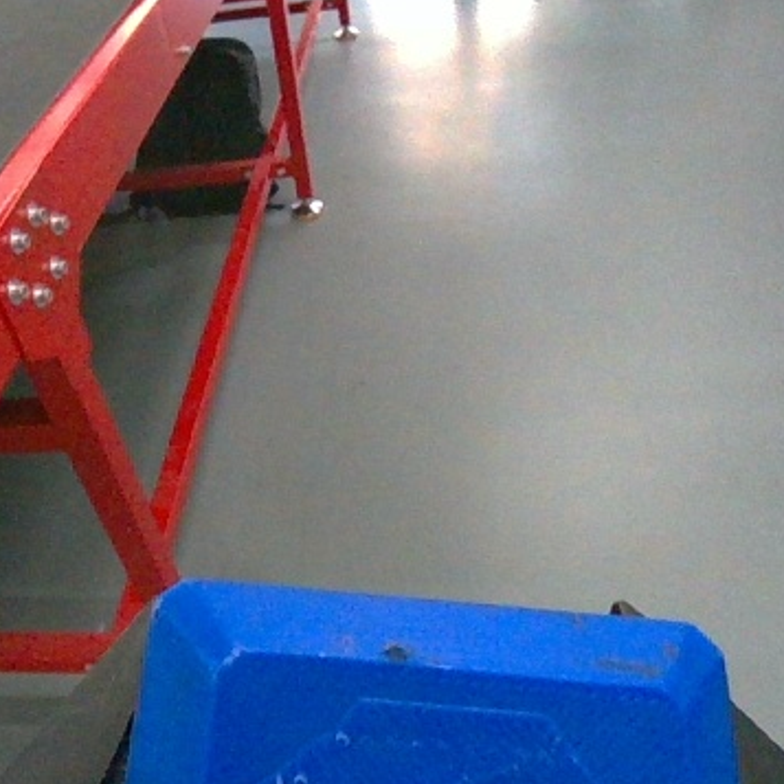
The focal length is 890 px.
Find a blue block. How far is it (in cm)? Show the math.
Pixel: (341, 752)
Endpoints: (132, 746), (732, 746)
Size in the image = 732 − 132 = 600 px
Actual size ≈ 4.4 cm
Depth = focal length × actual size ÷ size in the image = 890 × 4.4 ÷ 600 = 6.5 cm
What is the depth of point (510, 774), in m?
0.062
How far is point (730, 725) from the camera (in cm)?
6.8
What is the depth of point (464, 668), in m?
0.063
